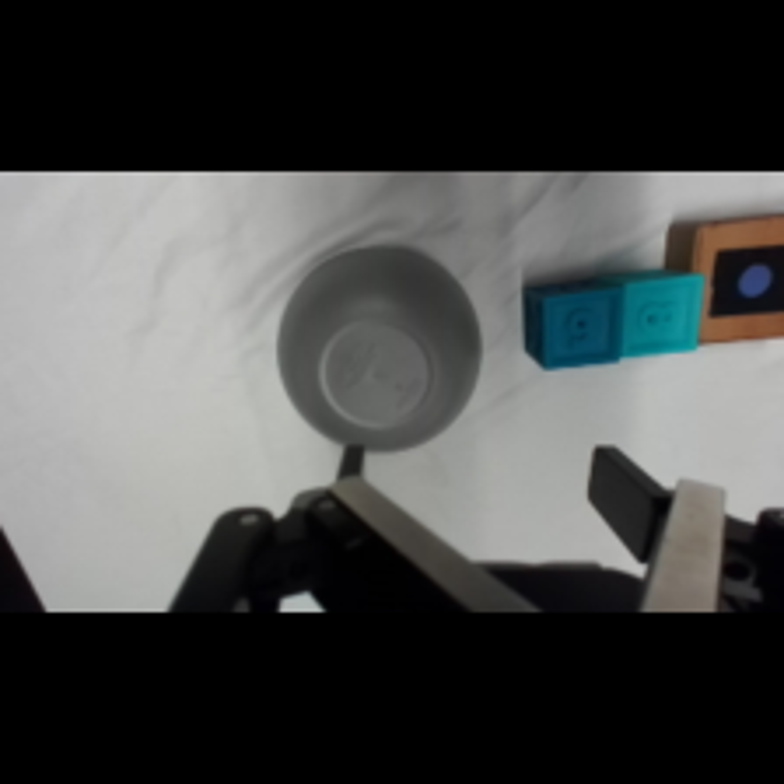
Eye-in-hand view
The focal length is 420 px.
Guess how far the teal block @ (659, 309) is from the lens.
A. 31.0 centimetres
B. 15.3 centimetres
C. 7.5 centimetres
A. 31.0 centimetres
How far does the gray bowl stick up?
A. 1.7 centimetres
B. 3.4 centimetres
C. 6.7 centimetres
C. 6.7 centimetres
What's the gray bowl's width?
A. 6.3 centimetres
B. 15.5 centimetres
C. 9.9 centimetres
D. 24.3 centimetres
B. 15.5 centimetres
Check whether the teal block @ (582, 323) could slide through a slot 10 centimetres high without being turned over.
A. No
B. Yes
B. Yes
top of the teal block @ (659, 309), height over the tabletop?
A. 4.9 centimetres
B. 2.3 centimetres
A. 4.9 centimetres
